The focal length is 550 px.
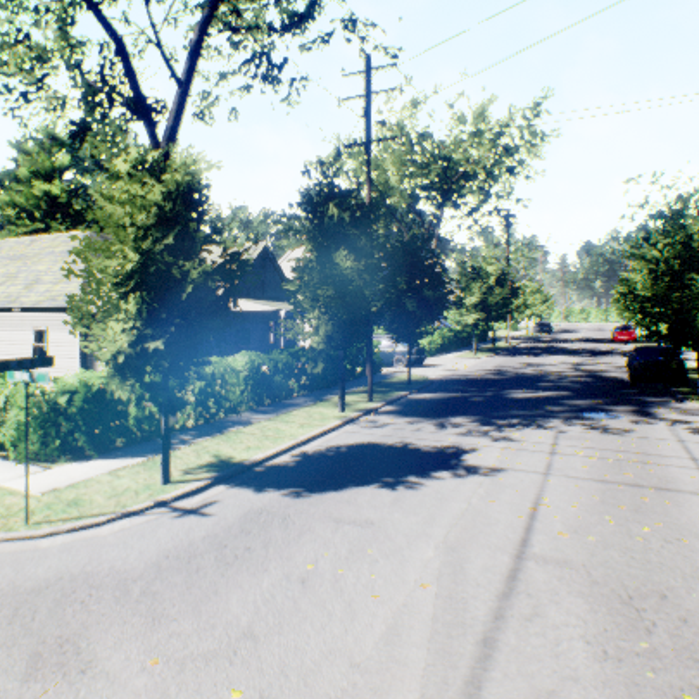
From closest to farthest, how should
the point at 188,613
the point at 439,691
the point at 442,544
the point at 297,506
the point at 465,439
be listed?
the point at 439,691 < the point at 188,613 < the point at 442,544 < the point at 297,506 < the point at 465,439

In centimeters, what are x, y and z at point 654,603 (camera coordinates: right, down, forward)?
(332, 277, 683)

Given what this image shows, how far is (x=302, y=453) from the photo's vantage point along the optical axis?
42.3 ft

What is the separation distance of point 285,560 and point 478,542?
274 centimetres

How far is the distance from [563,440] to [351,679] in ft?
35.3

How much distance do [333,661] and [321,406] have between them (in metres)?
13.0

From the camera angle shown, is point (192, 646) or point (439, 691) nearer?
point (439, 691)

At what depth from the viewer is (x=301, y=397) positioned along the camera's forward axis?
2013 centimetres

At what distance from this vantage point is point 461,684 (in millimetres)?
5190

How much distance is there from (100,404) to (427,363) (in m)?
24.4

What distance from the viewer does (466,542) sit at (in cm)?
821

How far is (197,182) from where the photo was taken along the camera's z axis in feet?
30.0

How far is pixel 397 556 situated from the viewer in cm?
767

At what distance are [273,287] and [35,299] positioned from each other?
17.0 m

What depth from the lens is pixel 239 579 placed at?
6822 millimetres

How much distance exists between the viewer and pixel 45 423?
11119 millimetres

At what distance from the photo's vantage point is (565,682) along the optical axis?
5.31 metres

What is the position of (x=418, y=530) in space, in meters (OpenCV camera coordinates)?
(0.96, 2.63, 8.57)

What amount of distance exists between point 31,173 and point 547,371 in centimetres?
5767

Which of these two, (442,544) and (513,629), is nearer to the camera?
(513,629)

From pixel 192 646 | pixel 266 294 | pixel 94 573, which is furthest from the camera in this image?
pixel 266 294

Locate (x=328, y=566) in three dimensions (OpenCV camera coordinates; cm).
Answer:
(-31, 273, 728)

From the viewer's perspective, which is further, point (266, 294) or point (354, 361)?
point (266, 294)
